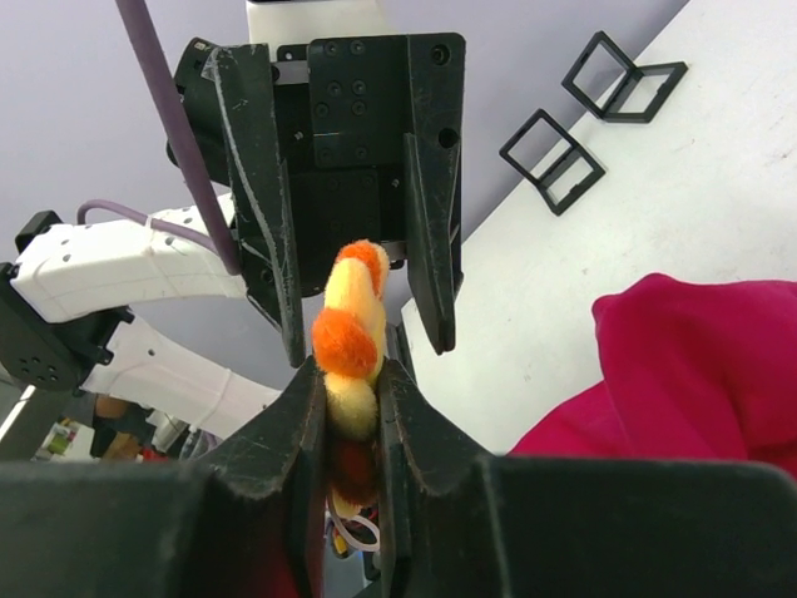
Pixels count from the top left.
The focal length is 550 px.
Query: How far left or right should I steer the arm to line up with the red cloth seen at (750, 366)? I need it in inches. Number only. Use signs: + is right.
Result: +8.1
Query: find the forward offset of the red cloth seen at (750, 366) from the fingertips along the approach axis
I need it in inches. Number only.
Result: 2.9
